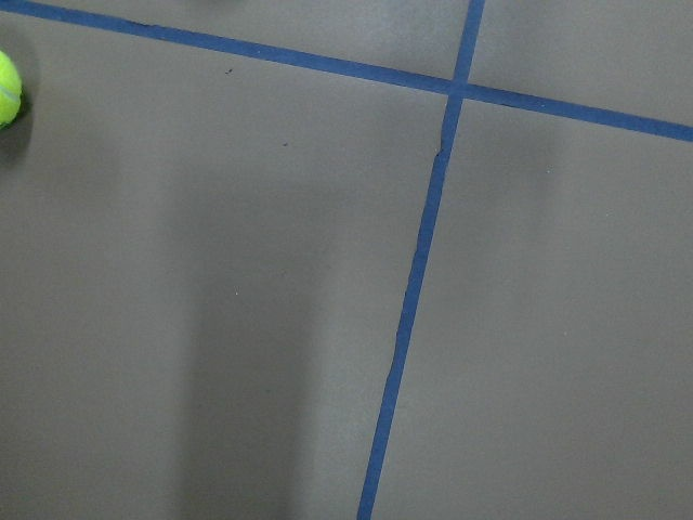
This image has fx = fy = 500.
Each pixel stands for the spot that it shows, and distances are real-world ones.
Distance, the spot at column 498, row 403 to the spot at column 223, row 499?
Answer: about 21.2 centimetres
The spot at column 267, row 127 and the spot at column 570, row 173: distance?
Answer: about 21.1 centimetres
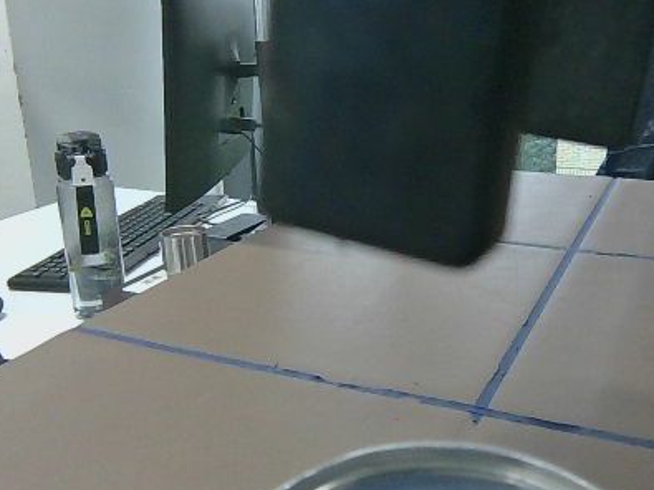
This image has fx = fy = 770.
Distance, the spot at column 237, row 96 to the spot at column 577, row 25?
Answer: about 112.9 centimetres
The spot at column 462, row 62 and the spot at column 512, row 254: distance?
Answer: about 83.4 centimetres
